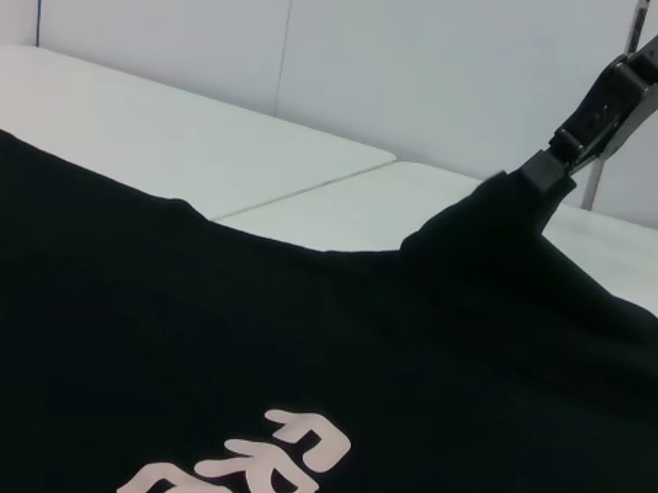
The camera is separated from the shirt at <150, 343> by four hundred sixty-nine millimetres.
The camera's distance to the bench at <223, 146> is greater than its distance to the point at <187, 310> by three hundred sixty-nine millimetres.
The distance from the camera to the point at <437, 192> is eight hundred fifty-six millimetres.
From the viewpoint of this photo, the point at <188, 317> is five hundred five millimetres away.
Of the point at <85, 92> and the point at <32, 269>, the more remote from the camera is the point at <85, 92>.
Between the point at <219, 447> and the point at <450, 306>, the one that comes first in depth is the point at <219, 447>.
